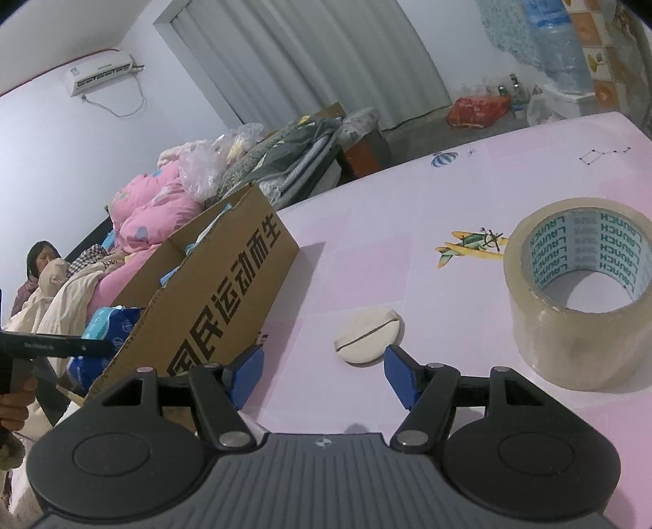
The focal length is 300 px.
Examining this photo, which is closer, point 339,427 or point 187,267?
point 339,427

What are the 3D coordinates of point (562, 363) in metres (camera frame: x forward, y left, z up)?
(0.106, -0.111, -0.040)

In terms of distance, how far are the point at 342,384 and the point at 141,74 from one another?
148.12 inches

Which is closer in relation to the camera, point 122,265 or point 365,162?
point 122,265

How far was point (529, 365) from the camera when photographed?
0.136m

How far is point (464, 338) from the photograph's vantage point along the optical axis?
176 mm

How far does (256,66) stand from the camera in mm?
2475

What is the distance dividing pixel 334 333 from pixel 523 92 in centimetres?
220.8

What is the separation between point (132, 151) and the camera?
7.634ft

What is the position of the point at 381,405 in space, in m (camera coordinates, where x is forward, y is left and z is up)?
(0.174, -0.035, -0.079)

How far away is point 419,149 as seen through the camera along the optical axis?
5.918 ft

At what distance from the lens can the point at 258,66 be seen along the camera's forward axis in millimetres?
2465

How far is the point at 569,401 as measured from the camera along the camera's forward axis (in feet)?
0.350

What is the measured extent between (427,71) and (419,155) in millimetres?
1149

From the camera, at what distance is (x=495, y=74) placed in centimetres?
167.5

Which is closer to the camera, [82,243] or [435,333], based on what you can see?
[435,333]

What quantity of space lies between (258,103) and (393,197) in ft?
10.025
